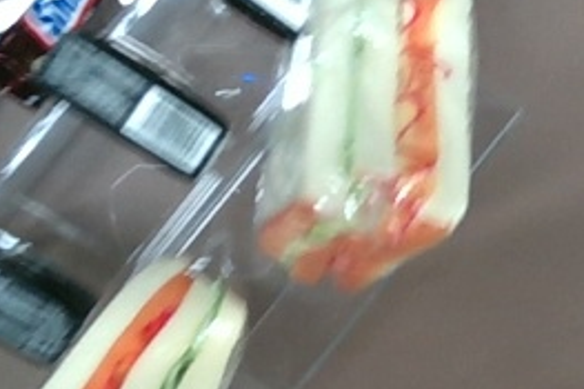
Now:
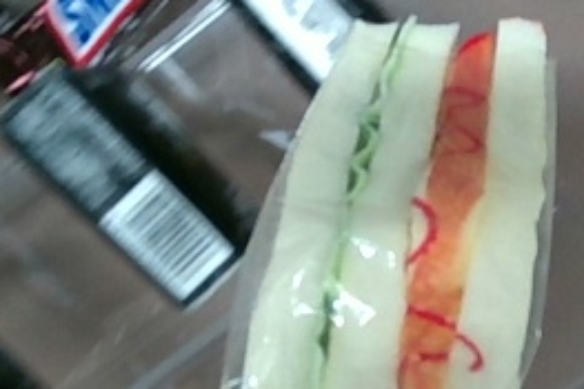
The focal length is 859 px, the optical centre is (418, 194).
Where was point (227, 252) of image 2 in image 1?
[217, 132]
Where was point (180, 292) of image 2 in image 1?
[189, 167]
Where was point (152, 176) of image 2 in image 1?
[153, 90]
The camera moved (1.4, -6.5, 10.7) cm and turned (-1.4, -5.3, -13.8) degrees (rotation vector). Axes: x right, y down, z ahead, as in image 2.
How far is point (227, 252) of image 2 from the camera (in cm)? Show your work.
Same point in image 1: (217, 132)
Lens distortion: small
Corrected for the turn = (217, 132) rotated by (1.4, 5.3, 13.8) degrees = (321, 76)
Disparity in y = 76 - 252 = -176 px
Pixels from centre = 76 - 194 = -118 px
Depth = (focal length * move down - pixels from centre * move ahead) / disparity = (859 * (-6.5) - (-118) * 10.7) / (-176) = (-5583.5 - (-1262.6)) / (-176) = -4320.9 / (-176) = 24.6 cm
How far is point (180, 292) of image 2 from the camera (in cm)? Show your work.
Same point in image 1: (189, 167)
Lens distortion: small
Corrected for the turn = (189, 167) rotated by (1.4, 5.3, 13.8) degrees = (286, 103)
Disparity in y = 103 - 292 = -189 px
Pixels from centre = 103 - 194 = -91 px
Depth = (focal length * move down - pixels from centre * move ahead) / disparity = (859 * (-6.5) - (-91) * 10.7) / (-189) = (-5583.5 - (-973.7)) / (-189) = -4609.8 / (-189) = 24.4 cm
